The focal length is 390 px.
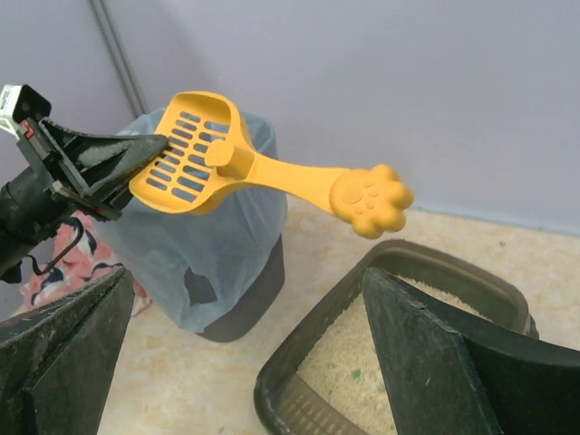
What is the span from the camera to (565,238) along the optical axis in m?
0.73

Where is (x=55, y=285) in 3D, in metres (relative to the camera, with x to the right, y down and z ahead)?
(-0.448, 0.131, 0.712)

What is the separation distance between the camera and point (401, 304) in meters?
0.11

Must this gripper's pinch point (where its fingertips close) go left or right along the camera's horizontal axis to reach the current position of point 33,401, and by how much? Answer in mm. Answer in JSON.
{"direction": "left", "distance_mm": 39}

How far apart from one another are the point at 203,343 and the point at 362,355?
0.26 meters

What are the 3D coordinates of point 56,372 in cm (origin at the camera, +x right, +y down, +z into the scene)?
(-5.5, 3.7, 8.7)

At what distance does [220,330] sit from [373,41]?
1.810 ft

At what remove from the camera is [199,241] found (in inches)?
17.91

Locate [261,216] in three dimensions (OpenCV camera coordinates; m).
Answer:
(-0.038, -0.002, 0.510)

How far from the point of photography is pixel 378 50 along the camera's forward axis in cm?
69.7

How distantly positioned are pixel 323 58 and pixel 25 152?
22.44 inches

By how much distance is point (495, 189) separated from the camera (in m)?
0.77

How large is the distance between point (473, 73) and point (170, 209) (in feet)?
1.91

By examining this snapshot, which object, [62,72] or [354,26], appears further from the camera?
[62,72]

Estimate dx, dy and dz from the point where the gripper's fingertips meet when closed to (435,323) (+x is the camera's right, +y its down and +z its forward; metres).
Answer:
(0.050, 0.004, -0.053)

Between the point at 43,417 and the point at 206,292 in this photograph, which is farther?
the point at 206,292

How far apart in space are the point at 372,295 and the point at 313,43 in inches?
27.23

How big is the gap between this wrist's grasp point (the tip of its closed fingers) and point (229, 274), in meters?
0.37

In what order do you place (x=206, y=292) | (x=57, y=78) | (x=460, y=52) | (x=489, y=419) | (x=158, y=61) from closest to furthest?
(x=489, y=419), (x=206, y=292), (x=460, y=52), (x=57, y=78), (x=158, y=61)

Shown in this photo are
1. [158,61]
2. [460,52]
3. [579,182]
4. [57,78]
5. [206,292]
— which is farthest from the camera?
[158,61]

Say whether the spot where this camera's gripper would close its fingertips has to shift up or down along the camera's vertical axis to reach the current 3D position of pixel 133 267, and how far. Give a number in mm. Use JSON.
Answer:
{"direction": "down", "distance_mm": 44}

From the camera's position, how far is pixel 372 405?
1.697 feet

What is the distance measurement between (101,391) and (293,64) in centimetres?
75.5

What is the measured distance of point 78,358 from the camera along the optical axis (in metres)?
0.10

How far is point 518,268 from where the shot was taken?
0.69 meters

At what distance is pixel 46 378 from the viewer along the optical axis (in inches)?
3.27

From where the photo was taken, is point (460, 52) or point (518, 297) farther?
point (460, 52)
